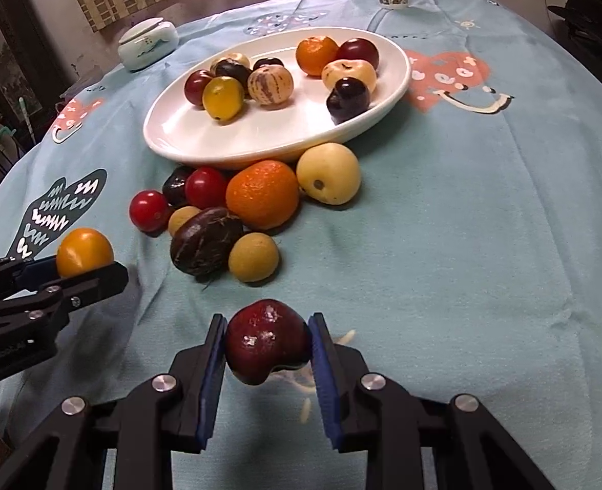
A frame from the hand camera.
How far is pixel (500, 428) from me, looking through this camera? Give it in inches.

Roughly 2 inches.

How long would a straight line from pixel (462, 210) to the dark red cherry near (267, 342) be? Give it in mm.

Around 140 millimeters, point to point.

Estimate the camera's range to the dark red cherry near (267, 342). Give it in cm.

Roughly 10 centimeters.

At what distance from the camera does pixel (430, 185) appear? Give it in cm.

Roughly 19 centimeters.

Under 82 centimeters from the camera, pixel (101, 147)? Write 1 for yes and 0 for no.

1

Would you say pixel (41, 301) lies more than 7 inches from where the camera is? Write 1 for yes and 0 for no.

0

